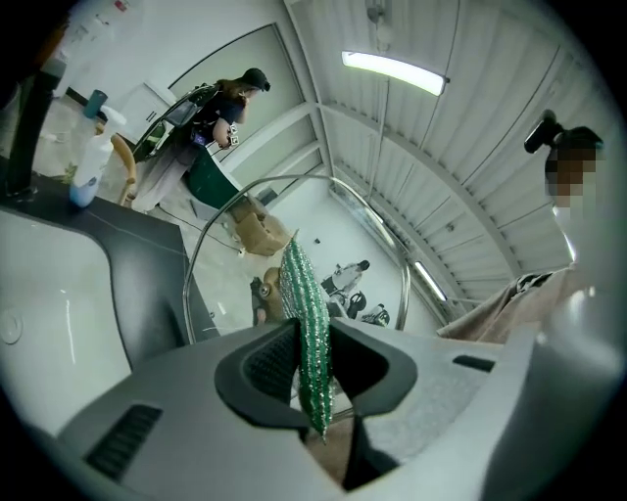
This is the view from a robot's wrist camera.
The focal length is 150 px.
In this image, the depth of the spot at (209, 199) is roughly 7 feet.
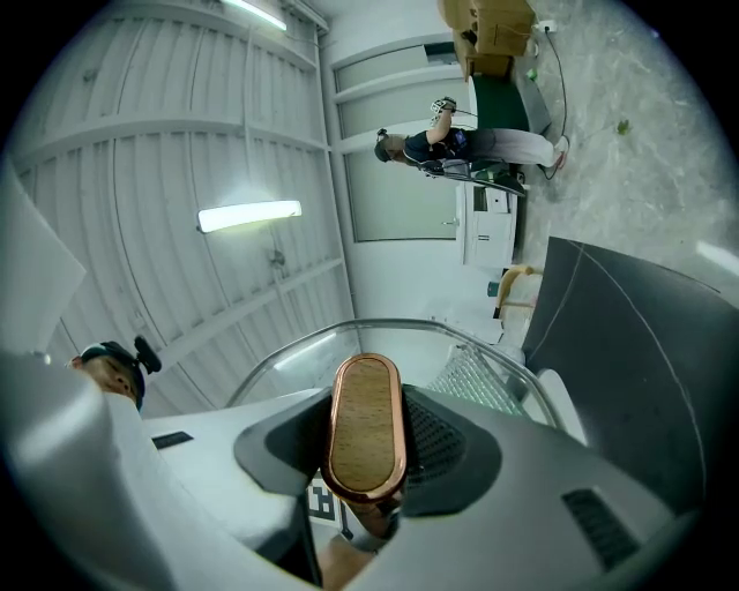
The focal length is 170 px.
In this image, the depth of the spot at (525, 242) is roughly 5 feet.
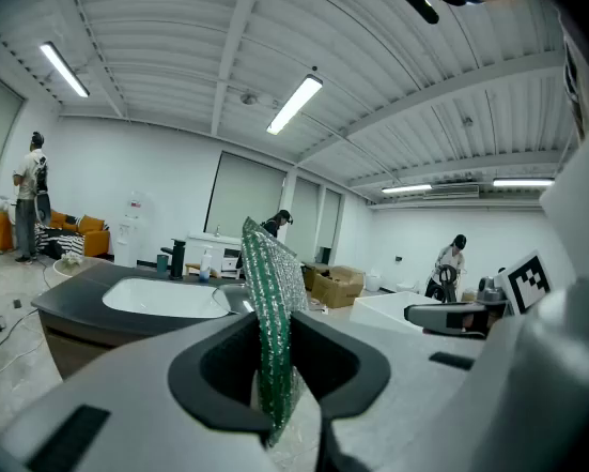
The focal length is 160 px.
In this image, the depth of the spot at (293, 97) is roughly 5 feet.
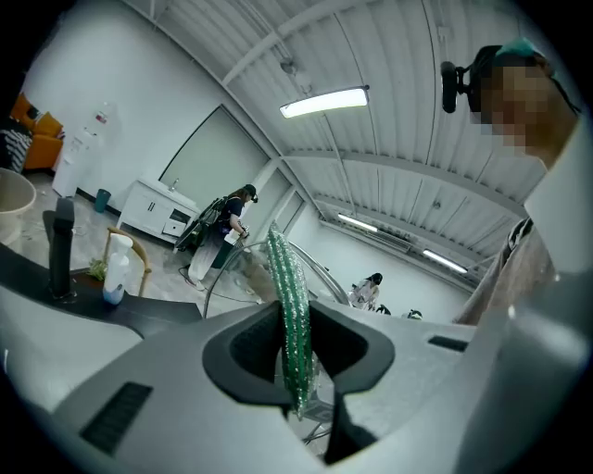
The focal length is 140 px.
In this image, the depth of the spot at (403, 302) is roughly 11 feet.
